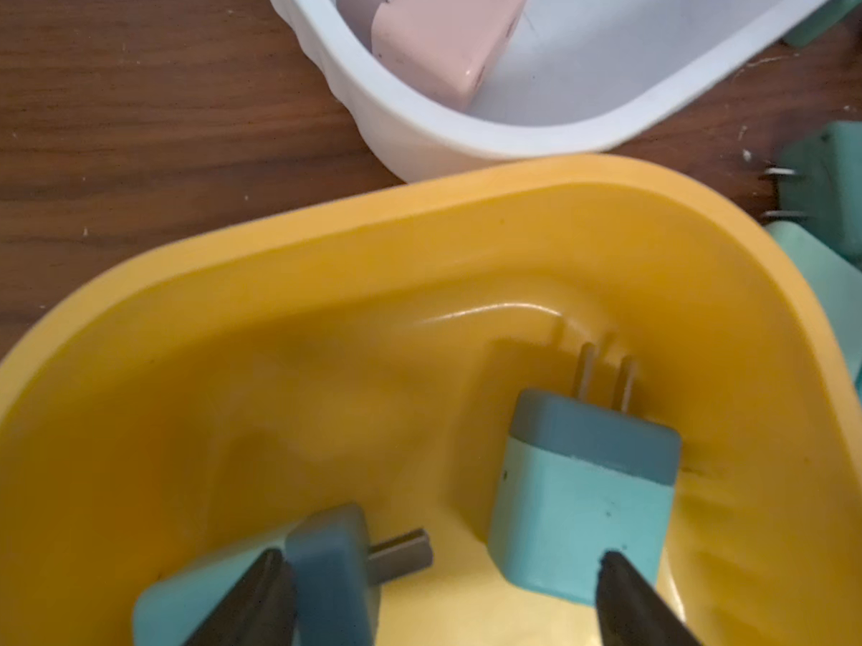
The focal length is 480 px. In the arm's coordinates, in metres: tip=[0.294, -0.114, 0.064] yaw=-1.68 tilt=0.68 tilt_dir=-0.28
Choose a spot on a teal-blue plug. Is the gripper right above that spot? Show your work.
Teal-blue plug: pixel (343, 569)
Where the gripper would land: (416, 507)
Gap right in the image ~ -0.019 m
Gap up in the image ~ 0.000 m
Image right, in the arm's axes = (cos(yaw), sin(yaw)) = (cos(-1.68), sin(-1.68)) = (-0.109, -0.994)
Image up, in the arm's axes = (-sin(yaw), cos(yaw)) = (0.994, -0.109)
Move = gap right * image right + gap up * image up = -0.019 * (-0.109, -0.994) + 0.000 * (0.994, -0.109) = (0.002, 0.019) m
Goal = tip + move = (0.294, -0.114) + (0.002, 0.019) = (0.296, -0.095) m
Length of the move = sqrt(0.002**2 + 0.019**2) = 0.019 m
Lined up (within 0.02 m)? 0.019 < 0.02, so yes
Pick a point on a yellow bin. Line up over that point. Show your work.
Yellow bin: pixel (295, 364)
Where the gripper would land: (416, 507)
Gap right in the image ~ -0.036 m
Gap up in the image ~ 0.037 m
Image right, in the arm's axes = (cos(yaw), sin(yaw)) = (cos(-1.68), sin(-1.68)) = (-0.109, -0.994)
Image up, in the arm's axes = (-sin(yaw), cos(yaw)) = (0.994, -0.109)
Move = gap right * image right + gap up * image up = -0.036 * (-0.109, -0.994) + 0.037 * (0.994, -0.109) = (0.041, 0.032) m
Goal = tip + move = (0.294, -0.114) + (0.041, 0.032) = (0.335, -0.082) m
Length of the move = sqrt(0.041**2 + 0.032**2) = 0.052 m
Lined up to begin with (within 0.02 m)? 0.052 >= 0.02, so no
